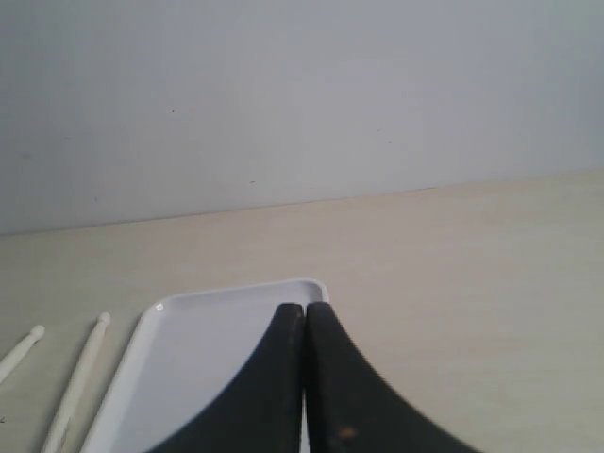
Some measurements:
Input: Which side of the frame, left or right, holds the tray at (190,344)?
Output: left
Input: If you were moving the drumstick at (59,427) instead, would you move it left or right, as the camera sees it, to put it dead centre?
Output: right
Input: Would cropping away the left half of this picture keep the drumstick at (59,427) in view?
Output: no
